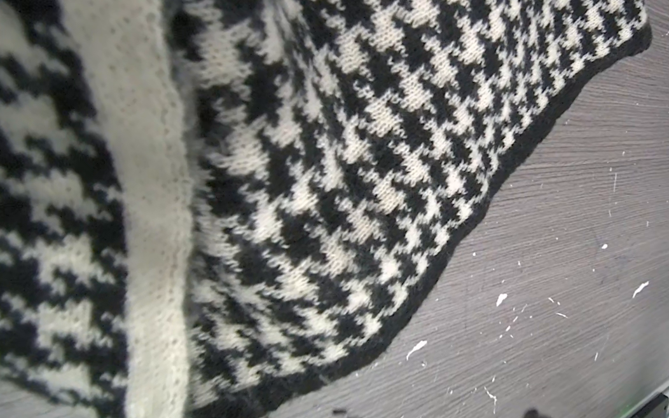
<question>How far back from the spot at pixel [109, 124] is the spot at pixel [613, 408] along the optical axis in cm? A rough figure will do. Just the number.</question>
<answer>32</answer>
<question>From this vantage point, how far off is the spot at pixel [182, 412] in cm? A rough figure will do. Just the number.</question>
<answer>14</answer>
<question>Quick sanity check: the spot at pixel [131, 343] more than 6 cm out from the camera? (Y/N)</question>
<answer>Y</answer>
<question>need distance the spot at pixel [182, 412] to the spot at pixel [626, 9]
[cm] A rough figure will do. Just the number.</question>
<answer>30</answer>
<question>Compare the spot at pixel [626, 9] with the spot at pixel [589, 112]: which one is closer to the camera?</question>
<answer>spot at pixel [626, 9]</answer>
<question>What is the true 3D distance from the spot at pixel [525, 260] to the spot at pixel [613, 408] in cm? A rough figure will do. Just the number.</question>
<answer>28</answer>
